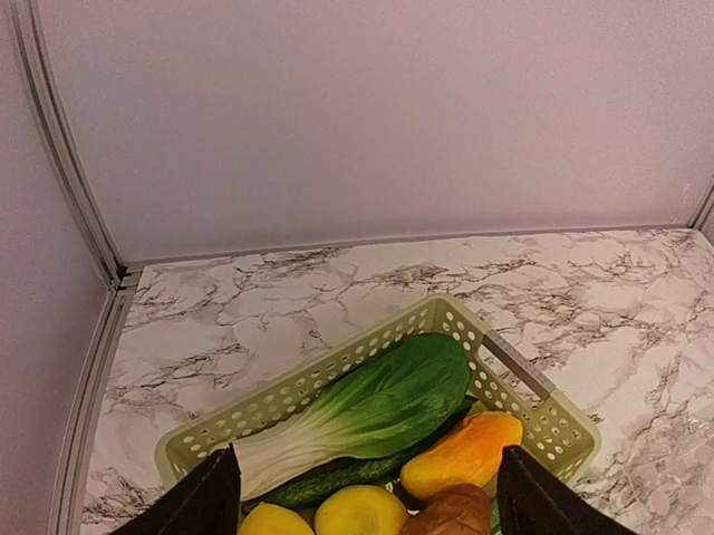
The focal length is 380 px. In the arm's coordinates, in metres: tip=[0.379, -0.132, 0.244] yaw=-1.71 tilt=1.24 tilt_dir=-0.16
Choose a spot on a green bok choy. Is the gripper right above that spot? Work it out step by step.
Green bok choy: at (391, 404)
Spot straight below the gripper: below the image
Offset right in the image ≈ 0.025 m
Offset up in the image ≈ 0.108 m
Image right, in the arm's axes = (cos(yaw), sin(yaw)) = (cos(-1.71), sin(-1.71)) = (-0.139, -0.990)
Image up, in the arm's axes = (-sin(yaw), cos(yaw)) = (0.990, -0.139)
Move = offset right · image right + offset up · image up = 0.025 · (-0.139, -0.990) + 0.108 · (0.990, -0.139) = (0.103, -0.040) m
Target = tip + move = (0.379, -0.132) + (0.103, -0.040) = (0.482, -0.172) m
Distance to move = √(0.103² + (-0.040)²) = 0.110 m
Lined up (within 0.02 m)? 0.110 ≥ 0.02, so no
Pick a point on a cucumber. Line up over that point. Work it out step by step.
Cucumber: at (306, 490)
Spot straight below the gripper: below the image
Offset right in the image ≈ -0.043 m
Offset up in the image ≈ 0.045 m
Image right, in the arm's axes = (cos(yaw), sin(yaw)) = (cos(-1.71), sin(-1.71)) = (-0.139, -0.990)
Image up, in the arm's axes = (-sin(yaw), cos(yaw)) = (0.990, -0.139)
Move = offset right · image right + offset up · image up = -0.043 · (-0.139, -0.990) + 0.045 · (0.990, -0.139) = (0.051, 0.036) m
Target = tip + move = (0.379, -0.132) + (0.051, 0.036) = (0.430, -0.096) m
Distance to move = √(0.051² + 0.036²) = 0.062 m
Already lined up (within 0.02 m)? 0.062 ≥ 0.02, so no
